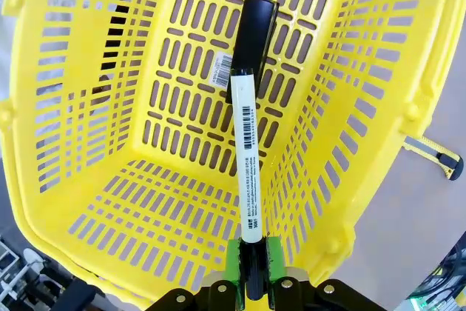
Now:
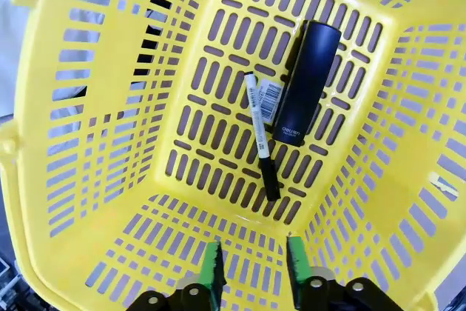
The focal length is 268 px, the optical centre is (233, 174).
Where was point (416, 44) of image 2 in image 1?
[351, 6]
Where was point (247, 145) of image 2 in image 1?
[209, 111]
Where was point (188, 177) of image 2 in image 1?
[162, 143]
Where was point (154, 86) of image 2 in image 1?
[124, 65]
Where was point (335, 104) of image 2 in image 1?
[285, 69]
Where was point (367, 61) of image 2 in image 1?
[314, 28]
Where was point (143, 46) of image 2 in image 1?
[109, 33]
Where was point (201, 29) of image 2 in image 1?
[164, 14]
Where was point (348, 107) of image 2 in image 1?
[297, 71]
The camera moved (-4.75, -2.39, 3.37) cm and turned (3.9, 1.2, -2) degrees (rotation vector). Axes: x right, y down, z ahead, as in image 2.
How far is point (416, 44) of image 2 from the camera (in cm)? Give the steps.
Same point in image 1: (351, 6)
Lens distortion: too large to triangulate
Depth ~ 17.3 cm
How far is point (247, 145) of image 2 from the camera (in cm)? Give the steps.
Same point in image 1: (209, 111)
Lens distortion: small
Without the rotation = (209, 111) rotated by (-3.9, -1.2, 2) degrees = (206, 129)
Shift in x = 206 - 247 = -41 px
Pixels from centre = 206 - 233 = -27 px
Depth = (focal length * move right - pixels from centre * move ahead) / shift = (268 * (-4.75) - (-27) * 3.37) / (-41) = (-1273 - (-90.99)) / (-41) = -1182.01 / (-41) = 28.8 cm
